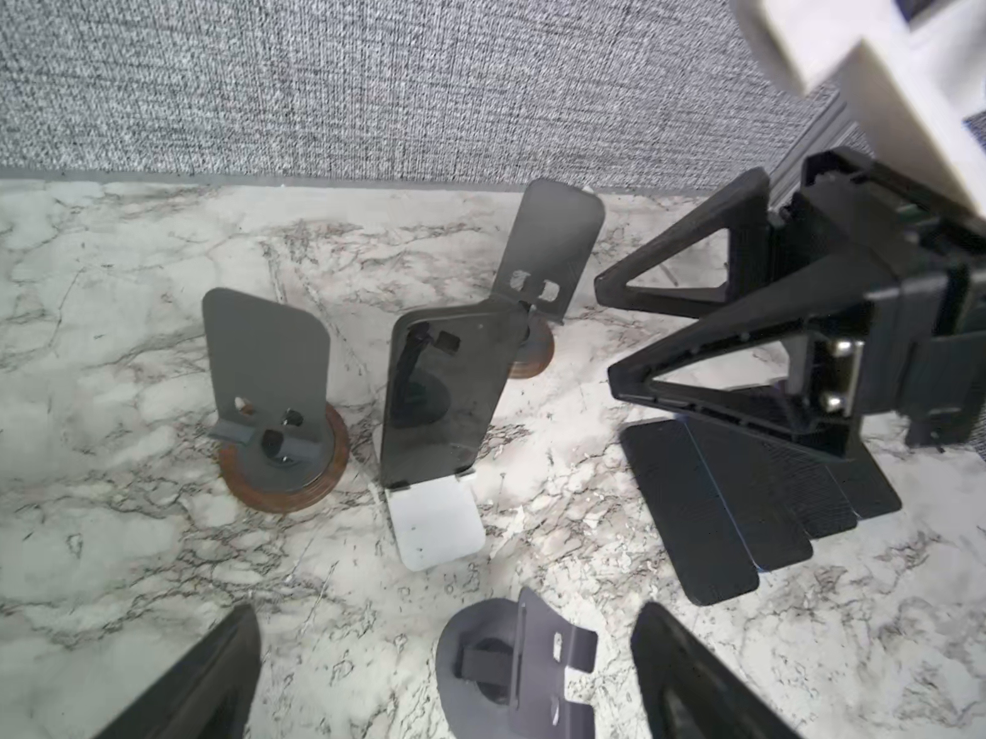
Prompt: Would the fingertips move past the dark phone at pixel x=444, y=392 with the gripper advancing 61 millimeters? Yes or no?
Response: no

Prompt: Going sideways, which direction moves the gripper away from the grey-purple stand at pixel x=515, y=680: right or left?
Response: left

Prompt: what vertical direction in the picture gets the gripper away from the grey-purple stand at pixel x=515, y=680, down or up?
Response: up

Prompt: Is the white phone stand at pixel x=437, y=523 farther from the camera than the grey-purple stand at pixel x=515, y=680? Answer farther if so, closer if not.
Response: farther

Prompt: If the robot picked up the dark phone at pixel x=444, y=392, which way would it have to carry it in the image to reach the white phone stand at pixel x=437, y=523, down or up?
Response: down

